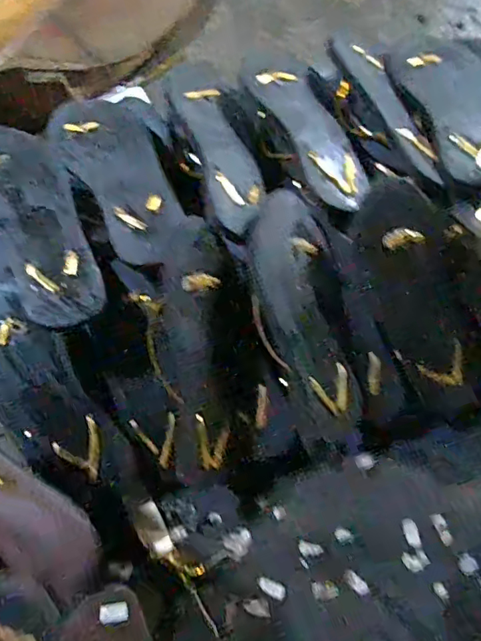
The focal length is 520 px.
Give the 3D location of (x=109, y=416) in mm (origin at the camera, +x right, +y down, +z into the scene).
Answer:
(-130, 96, 519)

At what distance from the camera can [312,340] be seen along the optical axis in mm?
494

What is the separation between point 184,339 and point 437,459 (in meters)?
0.288

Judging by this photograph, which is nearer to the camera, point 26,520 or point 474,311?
point 26,520

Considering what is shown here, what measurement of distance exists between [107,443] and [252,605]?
0.211 m

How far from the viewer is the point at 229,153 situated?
1.732 ft

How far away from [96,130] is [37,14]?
0.647ft

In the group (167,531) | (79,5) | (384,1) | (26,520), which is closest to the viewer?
(26,520)

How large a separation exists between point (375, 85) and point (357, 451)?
0.396m

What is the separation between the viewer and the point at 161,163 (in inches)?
20.35

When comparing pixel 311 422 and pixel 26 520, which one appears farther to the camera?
pixel 311 422

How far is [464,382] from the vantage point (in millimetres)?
540

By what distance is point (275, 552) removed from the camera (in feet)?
1.737

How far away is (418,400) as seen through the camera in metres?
0.545

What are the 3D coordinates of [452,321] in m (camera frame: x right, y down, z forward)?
(0.217, 0.000, 0.536)

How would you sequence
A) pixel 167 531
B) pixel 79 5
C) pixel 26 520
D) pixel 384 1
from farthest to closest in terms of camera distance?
pixel 384 1 > pixel 79 5 > pixel 167 531 > pixel 26 520

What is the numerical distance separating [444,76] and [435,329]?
288 millimetres

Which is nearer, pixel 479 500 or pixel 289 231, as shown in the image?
pixel 289 231

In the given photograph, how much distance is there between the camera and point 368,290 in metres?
0.519

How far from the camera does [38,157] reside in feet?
1.707

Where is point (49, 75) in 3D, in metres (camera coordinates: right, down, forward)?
(-0.235, -0.303, 0.624)

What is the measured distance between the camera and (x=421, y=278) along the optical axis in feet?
1.749

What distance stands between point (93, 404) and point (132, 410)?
0.129 ft
